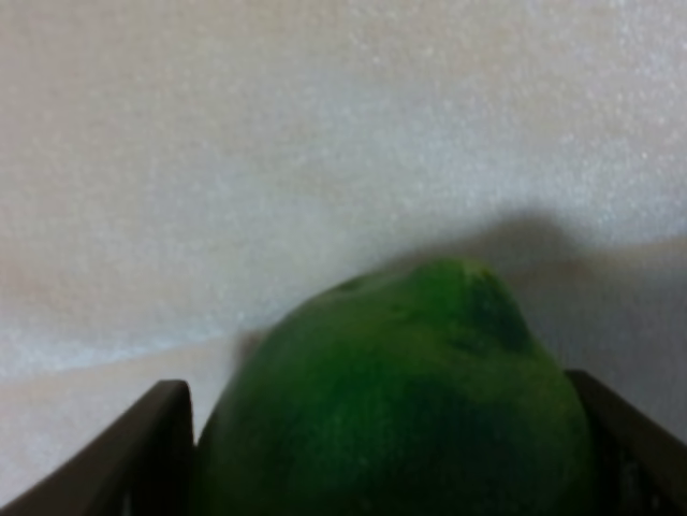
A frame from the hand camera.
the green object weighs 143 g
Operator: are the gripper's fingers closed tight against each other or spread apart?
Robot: spread apart
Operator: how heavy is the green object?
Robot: 143 g
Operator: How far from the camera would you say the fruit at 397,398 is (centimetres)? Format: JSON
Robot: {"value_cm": 8.3}
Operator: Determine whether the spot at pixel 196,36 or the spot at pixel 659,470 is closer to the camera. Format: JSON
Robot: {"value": "spot at pixel 659,470"}
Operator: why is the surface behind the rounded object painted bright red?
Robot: it isn't red, it's a pale beige or whitish colour.
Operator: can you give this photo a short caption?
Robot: green rounded object between dark gripper fingers
